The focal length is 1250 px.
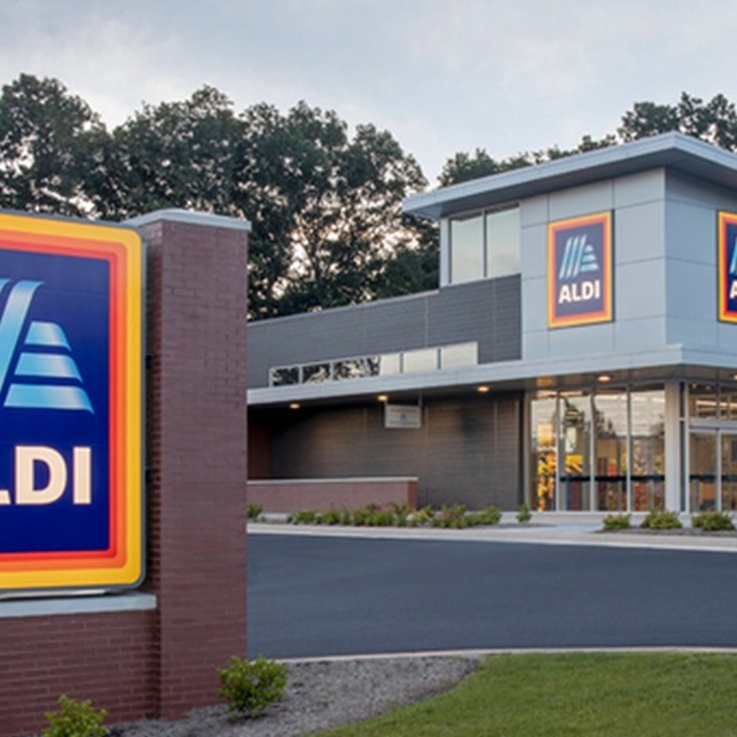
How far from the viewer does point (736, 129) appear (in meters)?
70.0

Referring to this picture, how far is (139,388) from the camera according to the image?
9.45 m

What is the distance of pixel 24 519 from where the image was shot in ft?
28.9

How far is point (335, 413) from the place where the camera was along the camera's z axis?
134ft

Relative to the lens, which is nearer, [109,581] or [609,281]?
[109,581]

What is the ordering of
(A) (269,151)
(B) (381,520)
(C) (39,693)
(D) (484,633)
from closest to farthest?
(C) (39,693) < (D) (484,633) < (B) (381,520) < (A) (269,151)

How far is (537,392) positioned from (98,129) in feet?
125

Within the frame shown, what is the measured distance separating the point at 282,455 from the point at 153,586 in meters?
33.7

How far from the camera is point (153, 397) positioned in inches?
377

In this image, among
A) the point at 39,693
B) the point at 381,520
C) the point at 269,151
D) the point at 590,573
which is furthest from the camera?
the point at 269,151

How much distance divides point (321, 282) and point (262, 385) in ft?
82.8

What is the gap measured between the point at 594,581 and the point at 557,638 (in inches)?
209

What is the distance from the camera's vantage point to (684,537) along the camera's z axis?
2409cm

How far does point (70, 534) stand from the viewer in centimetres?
905

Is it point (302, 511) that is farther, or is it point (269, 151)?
point (269, 151)

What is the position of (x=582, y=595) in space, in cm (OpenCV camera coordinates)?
(271, 289, 1587)

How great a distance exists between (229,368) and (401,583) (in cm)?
878

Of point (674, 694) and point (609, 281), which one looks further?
point (609, 281)

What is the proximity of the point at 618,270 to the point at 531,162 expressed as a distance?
3510 cm

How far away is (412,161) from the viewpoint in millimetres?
71083

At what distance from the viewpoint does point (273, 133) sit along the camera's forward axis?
6725 centimetres

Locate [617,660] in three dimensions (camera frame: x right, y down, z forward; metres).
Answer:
(2.09, 2.45, 10.48)

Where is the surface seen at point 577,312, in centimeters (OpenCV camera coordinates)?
(536, -144, 3245)
